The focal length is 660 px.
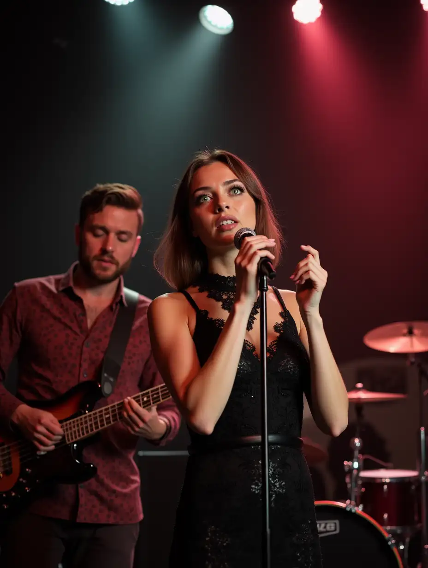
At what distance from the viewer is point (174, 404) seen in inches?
117

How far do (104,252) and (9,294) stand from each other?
472 millimetres

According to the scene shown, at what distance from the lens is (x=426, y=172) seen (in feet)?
15.9

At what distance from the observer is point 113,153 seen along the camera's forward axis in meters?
4.57

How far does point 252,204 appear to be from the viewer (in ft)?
6.03

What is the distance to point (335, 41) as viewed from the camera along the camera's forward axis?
15.7 ft

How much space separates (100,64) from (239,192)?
316cm

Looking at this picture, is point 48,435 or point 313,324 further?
point 48,435

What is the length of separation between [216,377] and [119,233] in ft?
5.65

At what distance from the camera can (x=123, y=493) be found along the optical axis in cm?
269

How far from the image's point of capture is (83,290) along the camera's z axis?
304 cm

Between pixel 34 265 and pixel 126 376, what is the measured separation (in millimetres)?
1730

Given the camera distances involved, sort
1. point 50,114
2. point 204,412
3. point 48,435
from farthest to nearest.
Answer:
point 50,114, point 48,435, point 204,412

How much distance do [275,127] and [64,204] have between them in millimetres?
1599

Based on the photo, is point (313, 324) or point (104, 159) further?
point (104, 159)

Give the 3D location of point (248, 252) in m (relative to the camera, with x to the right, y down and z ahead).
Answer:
(0.08, -0.07, 1.49)

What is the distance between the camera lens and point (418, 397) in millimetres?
4836

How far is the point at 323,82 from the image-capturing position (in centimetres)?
478

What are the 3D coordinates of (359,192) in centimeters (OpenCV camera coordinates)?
(106, -66, 482)

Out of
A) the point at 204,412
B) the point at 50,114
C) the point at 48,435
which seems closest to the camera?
the point at 204,412

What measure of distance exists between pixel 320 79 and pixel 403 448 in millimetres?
2729

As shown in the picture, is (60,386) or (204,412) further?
(60,386)

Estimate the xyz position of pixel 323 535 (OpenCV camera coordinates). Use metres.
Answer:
(0.62, 1.44, 3.78)
